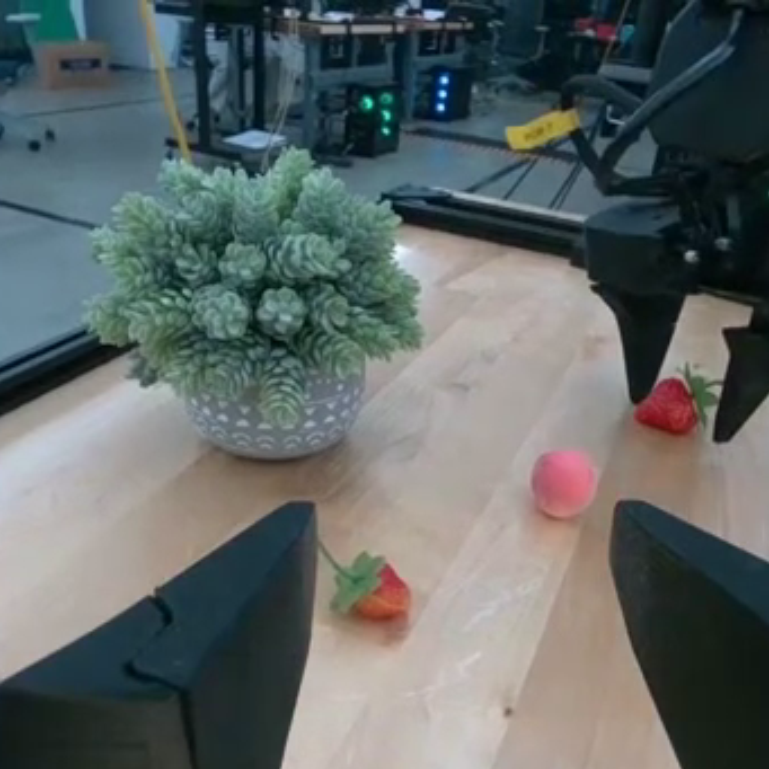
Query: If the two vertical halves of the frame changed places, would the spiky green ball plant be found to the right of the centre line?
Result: yes
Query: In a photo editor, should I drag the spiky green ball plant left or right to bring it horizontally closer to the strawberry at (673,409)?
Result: right
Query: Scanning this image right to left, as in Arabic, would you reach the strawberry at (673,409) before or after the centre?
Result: before
